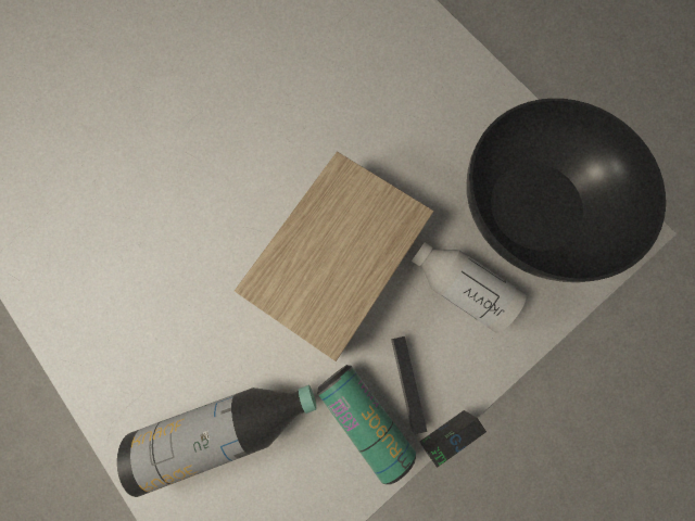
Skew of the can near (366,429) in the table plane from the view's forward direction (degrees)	40
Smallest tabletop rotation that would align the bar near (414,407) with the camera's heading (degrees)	14
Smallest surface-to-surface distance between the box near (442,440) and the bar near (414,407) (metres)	0.011
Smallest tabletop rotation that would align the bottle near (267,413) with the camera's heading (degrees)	68
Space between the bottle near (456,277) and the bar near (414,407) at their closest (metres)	0.070
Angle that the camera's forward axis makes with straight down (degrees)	12
